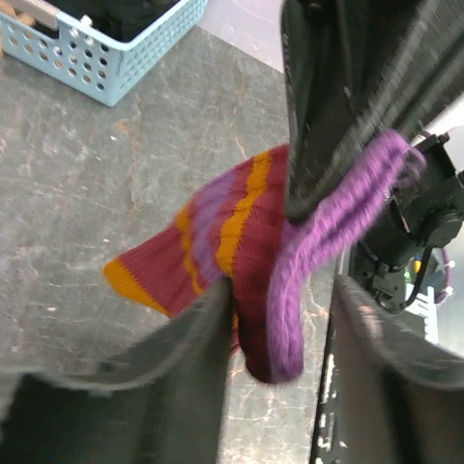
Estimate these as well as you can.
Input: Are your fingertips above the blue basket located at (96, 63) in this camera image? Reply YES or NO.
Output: NO.
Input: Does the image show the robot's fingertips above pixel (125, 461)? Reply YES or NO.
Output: YES.
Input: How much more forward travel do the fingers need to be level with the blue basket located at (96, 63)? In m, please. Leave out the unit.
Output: 0.300
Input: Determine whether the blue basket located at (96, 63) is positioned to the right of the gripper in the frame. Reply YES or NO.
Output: NO.
